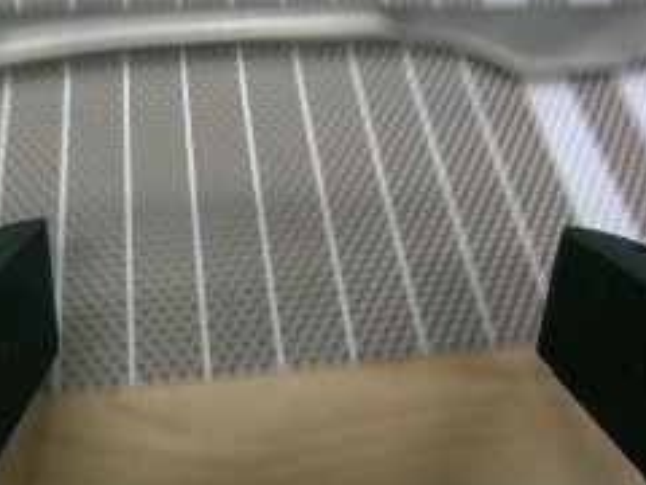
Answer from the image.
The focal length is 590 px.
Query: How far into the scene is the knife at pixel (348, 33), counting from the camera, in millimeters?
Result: 133 millimeters or so.
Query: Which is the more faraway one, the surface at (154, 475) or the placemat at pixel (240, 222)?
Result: Looks like the placemat at pixel (240, 222).
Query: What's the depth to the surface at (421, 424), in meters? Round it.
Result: Maybe 0.10 meters.
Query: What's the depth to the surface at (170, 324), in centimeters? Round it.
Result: I'd say 10 centimeters.
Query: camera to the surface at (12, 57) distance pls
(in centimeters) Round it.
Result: The surface at (12, 57) sits about 12 centimeters away.
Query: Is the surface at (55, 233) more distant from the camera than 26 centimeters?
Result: no
